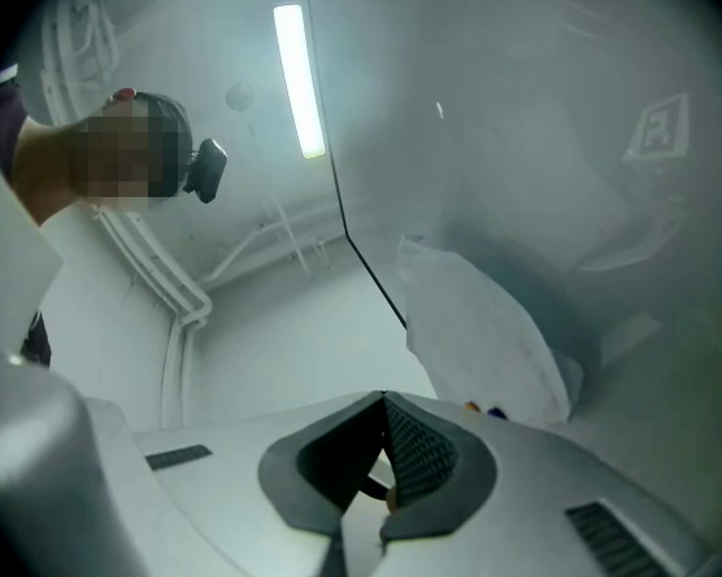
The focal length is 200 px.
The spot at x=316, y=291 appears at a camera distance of 209 cm.
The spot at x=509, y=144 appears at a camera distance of 7 cm.
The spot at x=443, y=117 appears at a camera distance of 11 cm.
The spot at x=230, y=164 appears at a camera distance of 159 cm.
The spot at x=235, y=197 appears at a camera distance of 183 cm.
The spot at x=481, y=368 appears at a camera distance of 16 cm.
